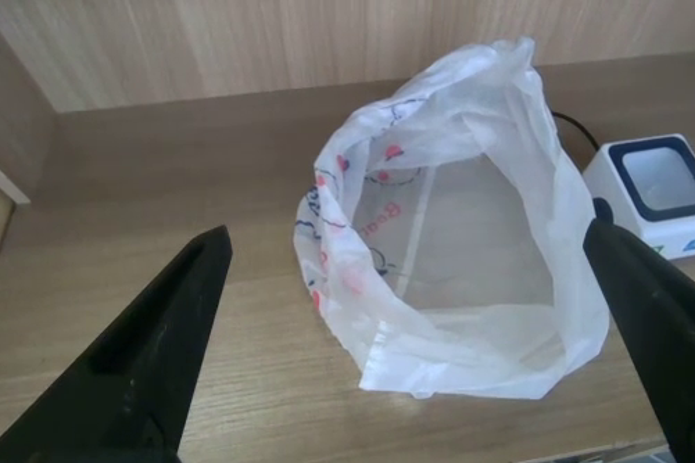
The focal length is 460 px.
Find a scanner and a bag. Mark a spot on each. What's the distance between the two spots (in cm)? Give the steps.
Scanner: pixel (670, 194), depth ≈ 41.5 cm
Bag: pixel (454, 277), depth ≈ 42.6 cm
Gap across the image ≈ 21.2 cm
Depth gap = 42.6 - 41.5 = 1.1 cm
Total distance = sqrt(gap across the image^2 + depth gap^2) = sqrt(21.2^2 + 1.1^2) = 21.2 cm
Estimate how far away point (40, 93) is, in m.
0.504
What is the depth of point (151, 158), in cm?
49.7
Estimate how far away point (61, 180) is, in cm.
47.9
